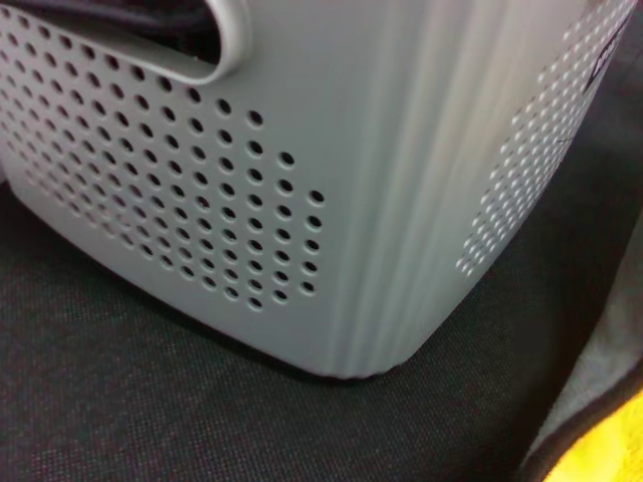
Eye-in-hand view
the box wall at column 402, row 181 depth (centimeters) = 17.2
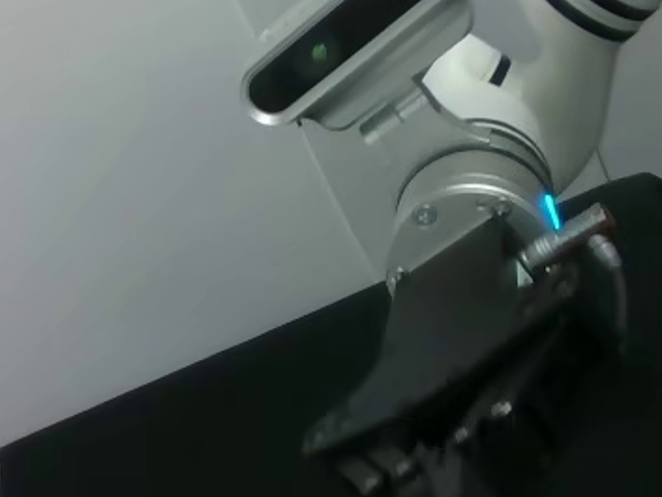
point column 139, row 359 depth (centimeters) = 84.9
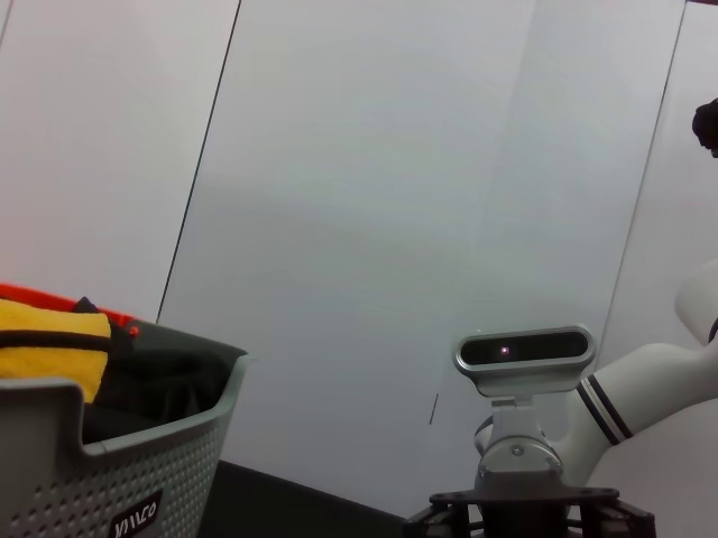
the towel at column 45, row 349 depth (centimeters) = 39.4
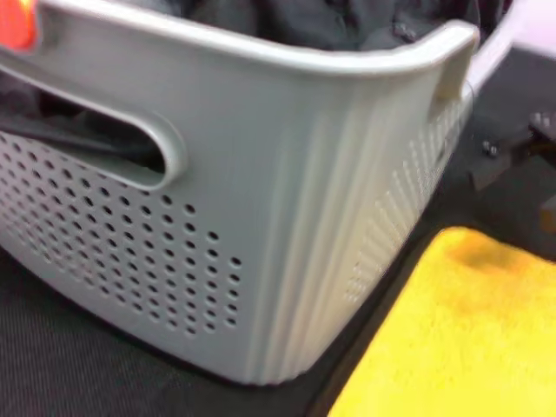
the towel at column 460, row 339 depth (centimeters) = 32.3
